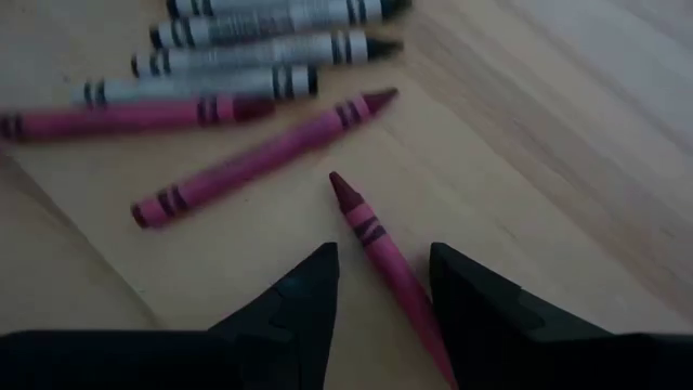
<question>A person stands opposite the camera, facing it. Is 'reach right from the purple-magenta crayon seen at (143, 117)' the right advice for getting the grey crayon seen at (277, 82)?</question>
<answer>no</answer>
<question>Suppose someone nudged the purple-magenta crayon seen at (143, 117) farther from the gripper. In the camera's view, would it shift right or left?</question>
<answer>left</answer>
<question>Relative to the gripper in the camera image, which side does the magenta crayon seen at (222, 178) occupy, right or left?</question>
<answer>left</answer>
